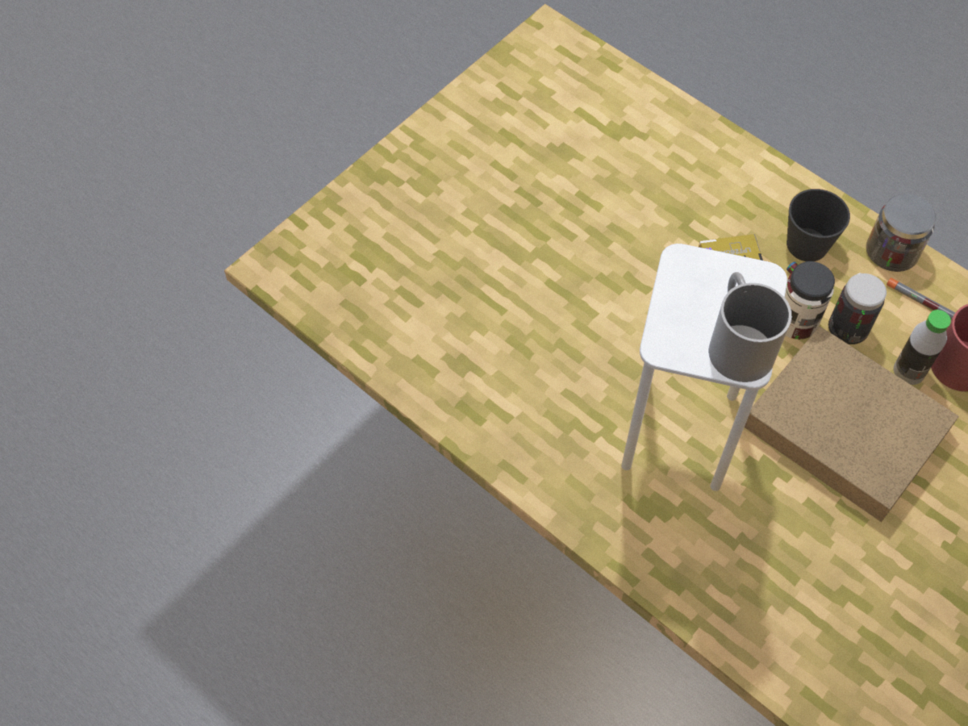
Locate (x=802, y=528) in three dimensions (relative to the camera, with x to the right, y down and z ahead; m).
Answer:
(0.434, 0.226, 1.744)

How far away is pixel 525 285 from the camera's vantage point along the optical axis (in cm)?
194.3

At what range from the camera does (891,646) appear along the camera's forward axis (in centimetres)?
166.2

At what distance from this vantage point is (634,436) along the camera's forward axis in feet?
5.575

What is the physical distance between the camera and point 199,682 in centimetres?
248.9

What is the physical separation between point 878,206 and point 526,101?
1297 millimetres

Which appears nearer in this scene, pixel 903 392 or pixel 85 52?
pixel 903 392

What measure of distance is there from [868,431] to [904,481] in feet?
0.278

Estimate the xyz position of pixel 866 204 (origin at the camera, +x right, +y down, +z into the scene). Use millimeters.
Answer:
(923, -382, 3086)

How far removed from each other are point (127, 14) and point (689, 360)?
240.6 cm

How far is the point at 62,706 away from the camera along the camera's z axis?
2.465 m

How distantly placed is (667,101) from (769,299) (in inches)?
29.53

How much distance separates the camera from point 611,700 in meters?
2.476

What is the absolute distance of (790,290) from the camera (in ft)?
5.974

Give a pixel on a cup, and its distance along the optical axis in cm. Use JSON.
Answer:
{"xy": [815, 221], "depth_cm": 198.1}

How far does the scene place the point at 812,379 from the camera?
1.812m

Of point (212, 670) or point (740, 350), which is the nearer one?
point (740, 350)

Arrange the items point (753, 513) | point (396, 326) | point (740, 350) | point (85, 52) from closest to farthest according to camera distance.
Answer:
1. point (740, 350)
2. point (753, 513)
3. point (396, 326)
4. point (85, 52)
